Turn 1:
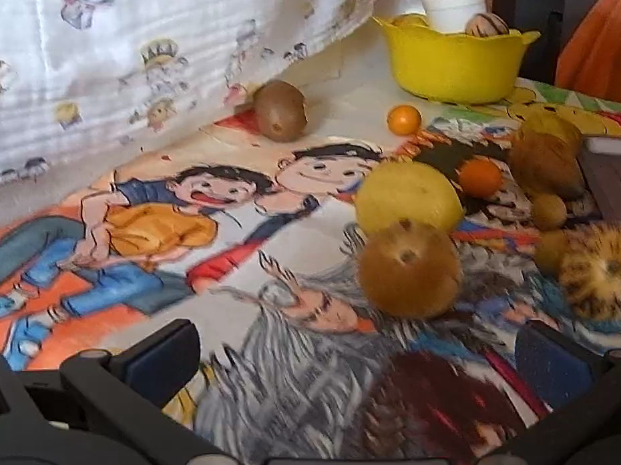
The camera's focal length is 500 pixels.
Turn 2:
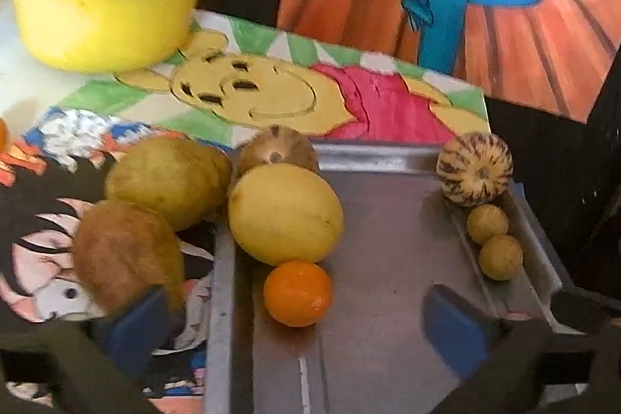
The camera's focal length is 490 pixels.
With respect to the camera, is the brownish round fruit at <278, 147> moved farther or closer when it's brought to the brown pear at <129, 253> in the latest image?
closer
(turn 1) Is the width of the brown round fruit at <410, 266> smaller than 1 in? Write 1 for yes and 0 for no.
0
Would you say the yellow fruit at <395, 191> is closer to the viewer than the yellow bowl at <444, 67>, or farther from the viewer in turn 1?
closer
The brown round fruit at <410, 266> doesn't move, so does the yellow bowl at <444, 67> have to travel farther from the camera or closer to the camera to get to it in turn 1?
closer
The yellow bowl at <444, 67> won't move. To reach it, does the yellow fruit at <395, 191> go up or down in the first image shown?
up
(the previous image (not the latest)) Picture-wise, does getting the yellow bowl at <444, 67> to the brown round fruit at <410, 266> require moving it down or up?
down
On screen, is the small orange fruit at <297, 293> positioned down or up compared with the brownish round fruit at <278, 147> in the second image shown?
down
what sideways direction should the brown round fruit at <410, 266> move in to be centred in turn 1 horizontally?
left
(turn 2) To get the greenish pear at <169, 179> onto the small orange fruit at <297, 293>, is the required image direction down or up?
down
